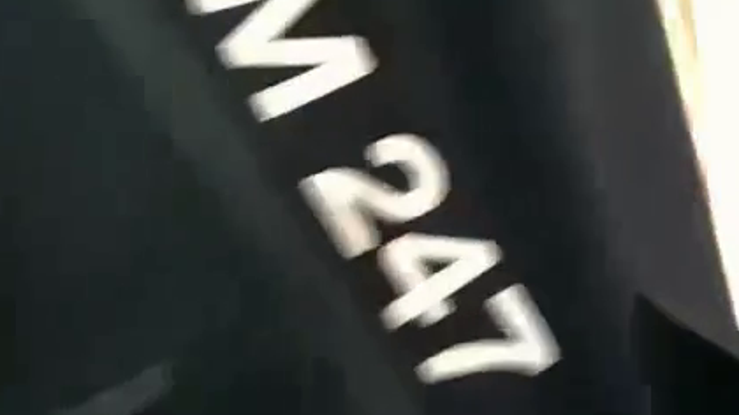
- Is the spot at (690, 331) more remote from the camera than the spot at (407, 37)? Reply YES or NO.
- NO.
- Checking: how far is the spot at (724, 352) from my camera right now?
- 7 cm.
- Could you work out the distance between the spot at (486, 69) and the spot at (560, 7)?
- 3 cm.
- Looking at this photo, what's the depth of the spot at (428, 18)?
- 17 cm.
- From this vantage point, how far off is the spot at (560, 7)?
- 18 cm.
